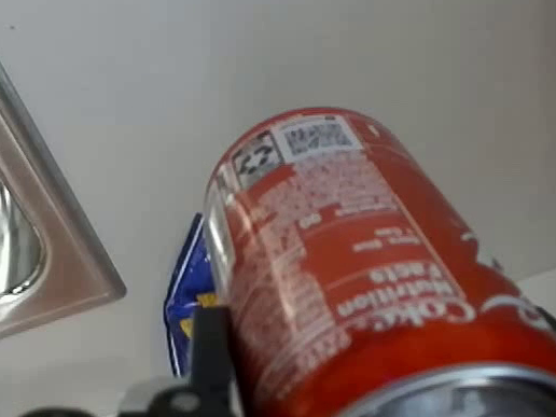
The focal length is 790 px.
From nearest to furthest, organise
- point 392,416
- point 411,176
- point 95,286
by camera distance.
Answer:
point 392,416, point 411,176, point 95,286

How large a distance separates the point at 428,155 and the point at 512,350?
17.32 inches

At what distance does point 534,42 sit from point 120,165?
0.881ft

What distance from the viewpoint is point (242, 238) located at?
163 millimetres

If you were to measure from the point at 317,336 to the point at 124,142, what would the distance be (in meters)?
0.38

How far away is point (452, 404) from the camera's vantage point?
11.7 centimetres

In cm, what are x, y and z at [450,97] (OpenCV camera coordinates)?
(11.0, -7.0, 52.3)

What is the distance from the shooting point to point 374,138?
0.591ft

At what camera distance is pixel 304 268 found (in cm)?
13.9

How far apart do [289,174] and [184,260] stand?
1.274 ft

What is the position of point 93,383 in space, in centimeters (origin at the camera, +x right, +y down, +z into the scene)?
(-14.9, 14.0, 61.8)

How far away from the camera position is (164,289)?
22.52 inches

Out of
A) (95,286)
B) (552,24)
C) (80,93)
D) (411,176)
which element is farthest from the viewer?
(95,286)

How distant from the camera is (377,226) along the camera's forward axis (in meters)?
0.14

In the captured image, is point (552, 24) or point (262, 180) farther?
point (552, 24)

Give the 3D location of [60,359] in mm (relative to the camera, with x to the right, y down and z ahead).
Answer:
(-168, 116, 593)

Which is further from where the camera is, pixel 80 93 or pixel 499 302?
pixel 80 93

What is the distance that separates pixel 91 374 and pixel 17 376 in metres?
0.06

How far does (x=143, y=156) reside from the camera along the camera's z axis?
495 millimetres

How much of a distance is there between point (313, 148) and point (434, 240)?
0.04 metres

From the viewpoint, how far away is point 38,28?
42.6 cm

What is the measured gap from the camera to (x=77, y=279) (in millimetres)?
544

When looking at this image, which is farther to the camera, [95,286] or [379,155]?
[95,286]
